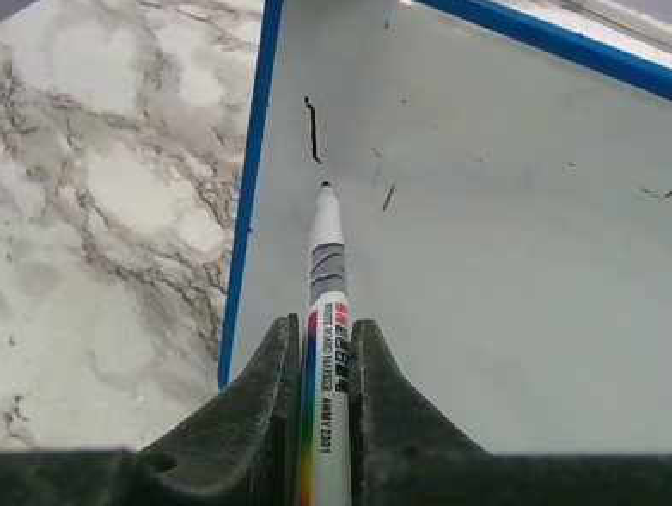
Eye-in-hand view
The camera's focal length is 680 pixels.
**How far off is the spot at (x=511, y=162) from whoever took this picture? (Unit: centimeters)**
18.9 cm

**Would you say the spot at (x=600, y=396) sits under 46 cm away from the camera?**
Yes

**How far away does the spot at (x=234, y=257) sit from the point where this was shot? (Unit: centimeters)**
26.0 cm

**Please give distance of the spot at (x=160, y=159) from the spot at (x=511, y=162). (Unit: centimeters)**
29.1 cm

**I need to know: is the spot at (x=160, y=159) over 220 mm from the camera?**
Yes

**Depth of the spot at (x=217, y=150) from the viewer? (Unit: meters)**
0.436 m

